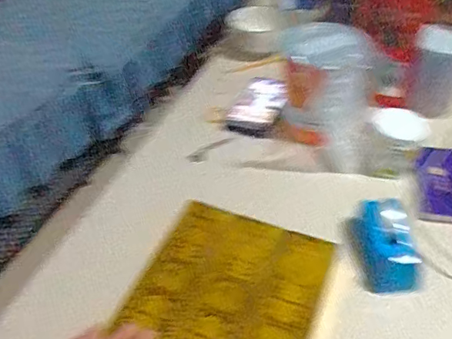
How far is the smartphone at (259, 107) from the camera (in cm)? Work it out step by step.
Edges: (275, 79), (241, 134)
Physical span parallel to the image plane ≈ 11.8 cm
Span in pixels = √((275 - 241)² + (134 - 79)²) = 65 px
Focal length ≈ 430 px
Distance from the camera = focal length × physical span / span in pixels = 430 × 11.8 / 65 = 78.1 cm
